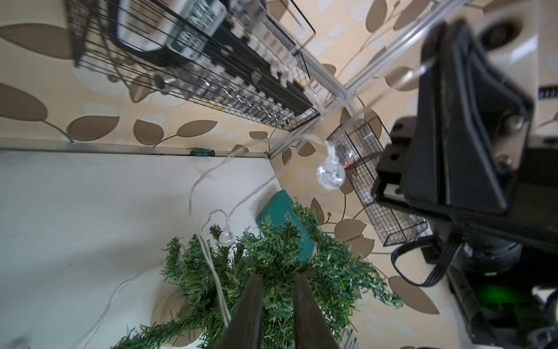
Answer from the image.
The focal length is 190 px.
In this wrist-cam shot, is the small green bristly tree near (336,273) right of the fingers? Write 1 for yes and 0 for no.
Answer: 1
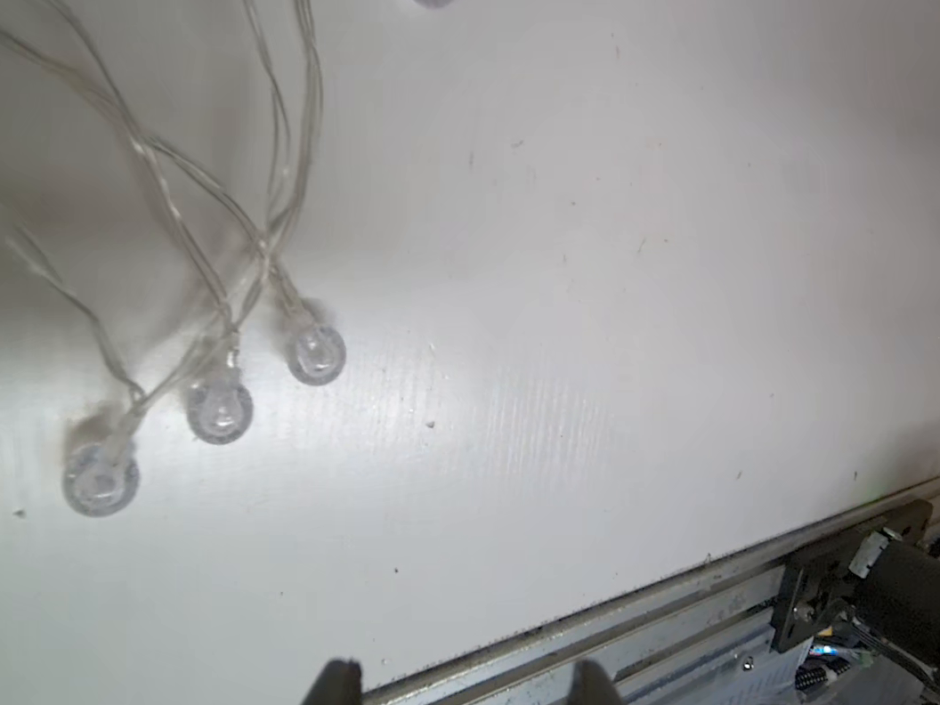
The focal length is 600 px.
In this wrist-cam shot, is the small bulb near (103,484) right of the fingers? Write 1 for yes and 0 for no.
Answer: 0
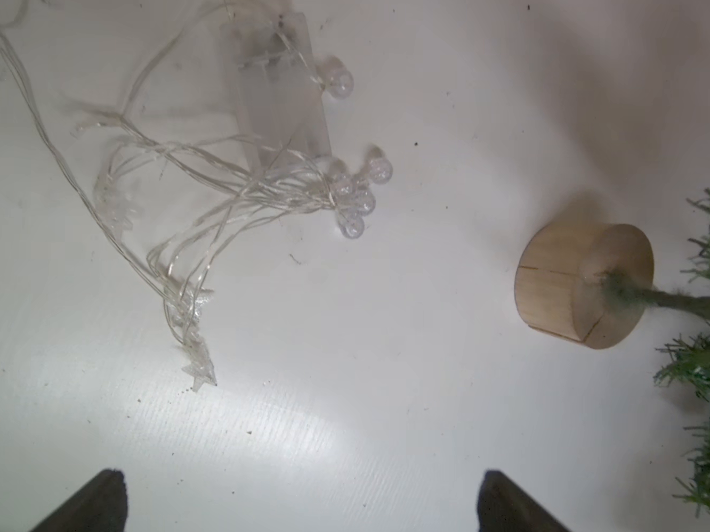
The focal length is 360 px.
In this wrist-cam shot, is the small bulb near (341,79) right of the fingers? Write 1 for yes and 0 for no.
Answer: 1
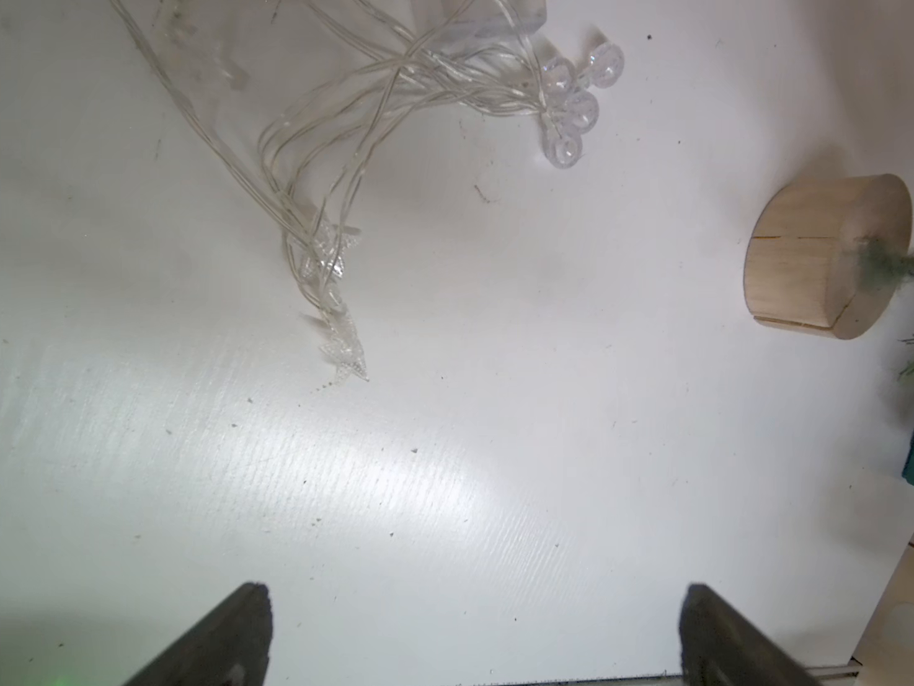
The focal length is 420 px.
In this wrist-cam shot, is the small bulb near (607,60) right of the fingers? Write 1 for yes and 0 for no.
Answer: 1
